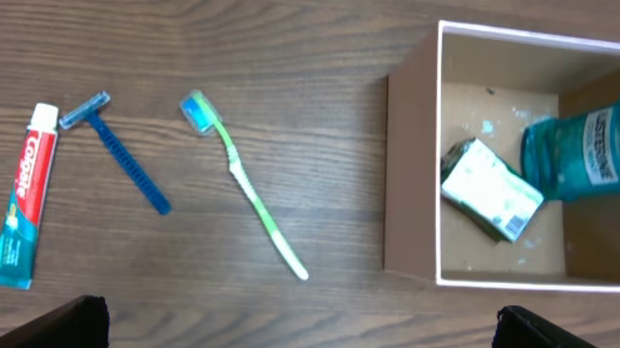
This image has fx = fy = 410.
> Please estimate how far the blue razor seen at (85, 112) lies ahead of the gripper tips along its pointing axis. In inches, please.
Around 9.8 inches to go.
> Please estimate how far the toothpaste tube seen at (13, 267) lies ahead of the gripper tips along its pointing axis. In inches, please.
Around 7.0 inches to go.
> Please estimate how far the toothbrush seen at (199, 112) lies ahead of the gripper tips along its pointing axis. In inches, please.
Around 10.5 inches to go.
